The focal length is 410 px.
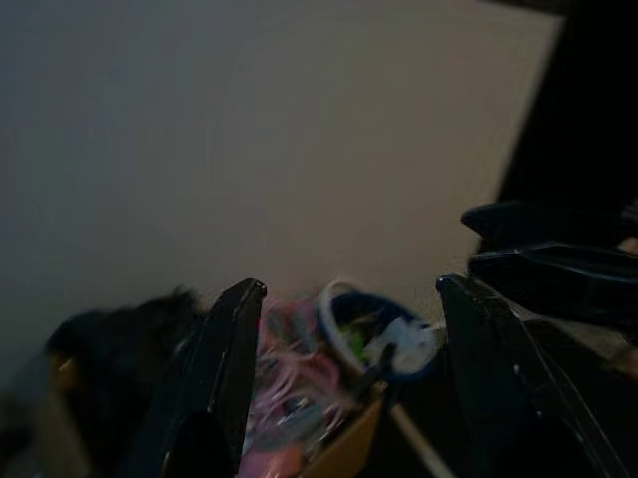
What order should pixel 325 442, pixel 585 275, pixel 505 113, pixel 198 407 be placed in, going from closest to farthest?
1. pixel 198 407
2. pixel 585 275
3. pixel 325 442
4. pixel 505 113

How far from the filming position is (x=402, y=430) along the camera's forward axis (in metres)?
0.87

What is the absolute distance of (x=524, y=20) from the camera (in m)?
0.85

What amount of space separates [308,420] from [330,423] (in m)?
0.04

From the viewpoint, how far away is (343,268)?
96.6cm

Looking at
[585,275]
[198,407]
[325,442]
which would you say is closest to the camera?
[198,407]

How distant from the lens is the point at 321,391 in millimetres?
739

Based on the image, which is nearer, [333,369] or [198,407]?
[198,407]

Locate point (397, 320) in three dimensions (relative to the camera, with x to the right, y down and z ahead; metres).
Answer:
(0.181, 0.200, 0.985)

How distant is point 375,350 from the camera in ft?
3.02

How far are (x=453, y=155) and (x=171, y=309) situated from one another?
0.69 metres

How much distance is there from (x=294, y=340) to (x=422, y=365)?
0.31m

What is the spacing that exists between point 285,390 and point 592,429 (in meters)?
0.70

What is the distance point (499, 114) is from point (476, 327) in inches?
38.71

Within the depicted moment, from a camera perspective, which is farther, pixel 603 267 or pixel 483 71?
pixel 483 71

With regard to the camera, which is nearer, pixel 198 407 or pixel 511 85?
pixel 198 407

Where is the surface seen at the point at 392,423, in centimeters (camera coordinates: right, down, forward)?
(15.1, 40.3, 87.7)

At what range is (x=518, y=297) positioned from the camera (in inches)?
5.76

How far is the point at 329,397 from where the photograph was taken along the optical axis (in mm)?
731

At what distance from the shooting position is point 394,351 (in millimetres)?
925

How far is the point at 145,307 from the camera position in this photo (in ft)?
2.53

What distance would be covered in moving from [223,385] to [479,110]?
0.97m

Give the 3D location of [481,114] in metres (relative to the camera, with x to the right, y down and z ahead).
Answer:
(0.361, -0.281, 0.915)
